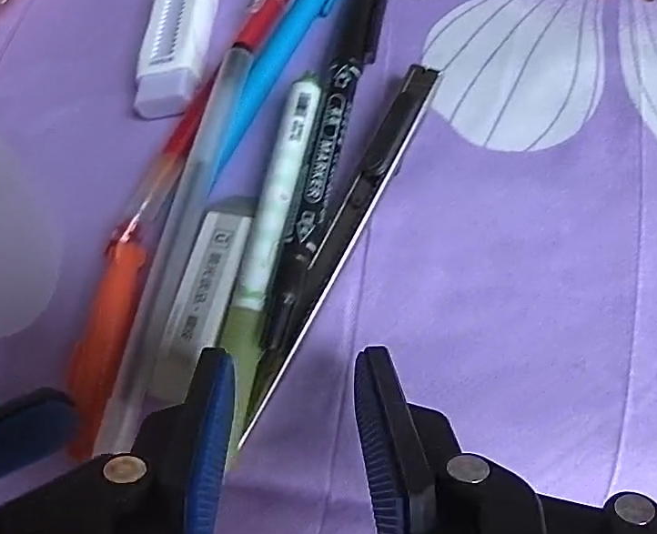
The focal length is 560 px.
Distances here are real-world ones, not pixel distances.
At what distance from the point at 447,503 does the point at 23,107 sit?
233 mm

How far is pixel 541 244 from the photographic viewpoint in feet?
0.481

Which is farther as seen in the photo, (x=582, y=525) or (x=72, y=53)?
(x=72, y=53)

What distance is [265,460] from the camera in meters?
0.141

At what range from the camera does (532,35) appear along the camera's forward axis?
17.2 centimetres

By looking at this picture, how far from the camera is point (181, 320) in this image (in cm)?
15.1

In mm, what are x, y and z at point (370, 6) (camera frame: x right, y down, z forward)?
(16, -92, 184)

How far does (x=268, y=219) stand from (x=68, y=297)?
0.253ft

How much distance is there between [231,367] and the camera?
119mm

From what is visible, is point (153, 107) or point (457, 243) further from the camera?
point (153, 107)

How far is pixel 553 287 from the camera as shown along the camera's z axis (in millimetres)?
141

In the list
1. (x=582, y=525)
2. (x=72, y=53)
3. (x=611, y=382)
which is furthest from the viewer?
(x=72, y=53)

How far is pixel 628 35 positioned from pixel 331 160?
0.379 feet

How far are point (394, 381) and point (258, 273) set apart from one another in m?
0.055

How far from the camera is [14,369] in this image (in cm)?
16.8

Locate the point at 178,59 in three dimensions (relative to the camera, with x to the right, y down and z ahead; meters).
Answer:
(-0.053, -0.074, 0.185)

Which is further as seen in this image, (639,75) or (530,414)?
(639,75)

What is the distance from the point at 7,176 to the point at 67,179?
37 millimetres

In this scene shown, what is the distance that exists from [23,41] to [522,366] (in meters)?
0.267

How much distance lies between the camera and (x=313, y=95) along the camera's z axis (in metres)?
0.168

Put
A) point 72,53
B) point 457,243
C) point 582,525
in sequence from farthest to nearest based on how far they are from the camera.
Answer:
point 72,53, point 457,243, point 582,525

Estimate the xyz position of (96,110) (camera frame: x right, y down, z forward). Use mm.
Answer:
(-93, -62, 204)

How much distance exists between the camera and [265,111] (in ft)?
0.601
